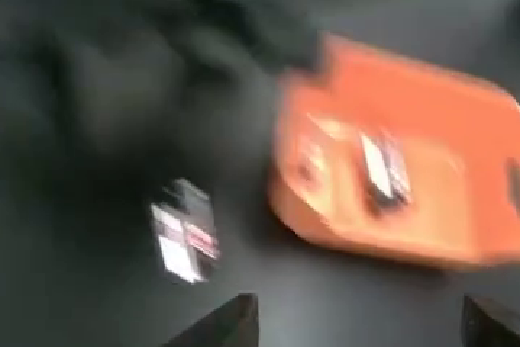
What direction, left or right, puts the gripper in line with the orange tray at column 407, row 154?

right

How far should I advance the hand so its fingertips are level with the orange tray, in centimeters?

about 21.5 centimeters

